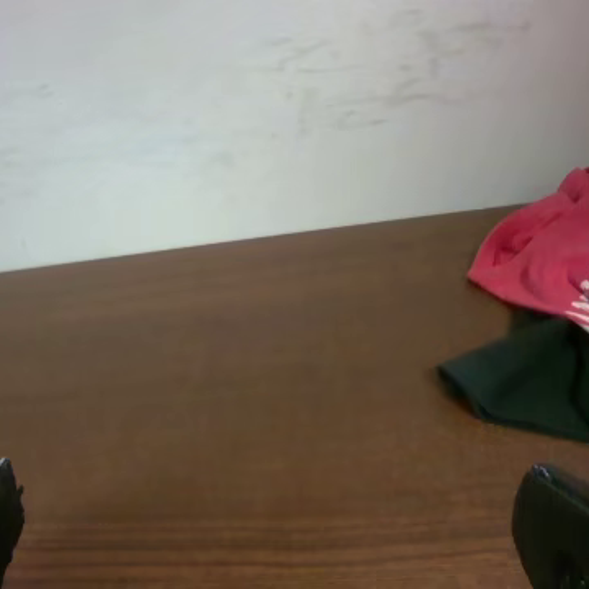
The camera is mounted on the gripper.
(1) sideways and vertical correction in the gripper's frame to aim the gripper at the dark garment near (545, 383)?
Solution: 0.18 m to the right and 0.12 m down
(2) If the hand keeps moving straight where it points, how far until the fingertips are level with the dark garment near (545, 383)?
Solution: 0.21 m
